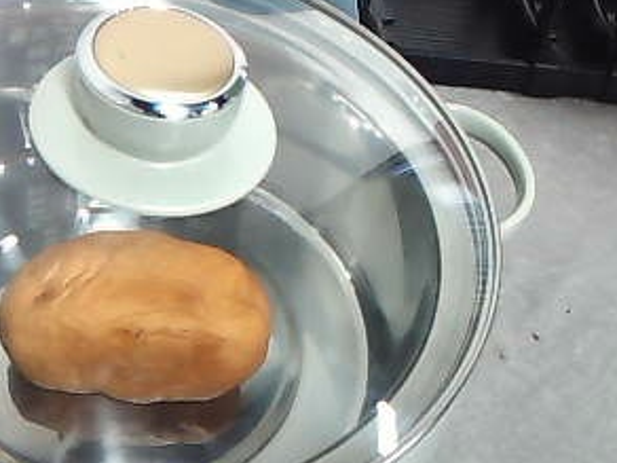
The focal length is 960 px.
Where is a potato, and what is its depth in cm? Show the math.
Location: (138, 316)
Edge pixels: (135, 231), (135, 400)
Size in pixels = 400 - 231 = 169 px
True size ≈ 6.1 cm
Distance from the camera = focal length · true size / size in pixels = 960 · 6.1 / 169 = 34.7 cm
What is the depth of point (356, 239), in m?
0.41
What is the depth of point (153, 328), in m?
0.33
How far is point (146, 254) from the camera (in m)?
0.34
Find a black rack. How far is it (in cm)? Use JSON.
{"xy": [514, 20], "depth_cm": 63.9}
